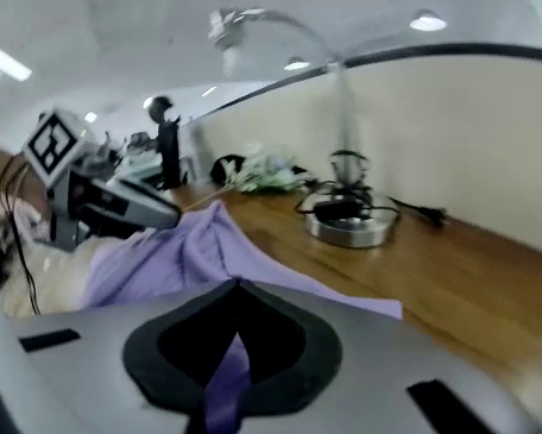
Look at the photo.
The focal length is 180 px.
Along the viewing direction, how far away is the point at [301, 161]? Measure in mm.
467 mm

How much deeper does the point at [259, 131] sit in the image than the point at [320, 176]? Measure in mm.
102 mm

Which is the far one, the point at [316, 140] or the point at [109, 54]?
The point at [109, 54]

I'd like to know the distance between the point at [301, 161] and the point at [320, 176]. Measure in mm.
68 mm

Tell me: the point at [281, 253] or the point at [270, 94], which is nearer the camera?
The point at [281, 253]

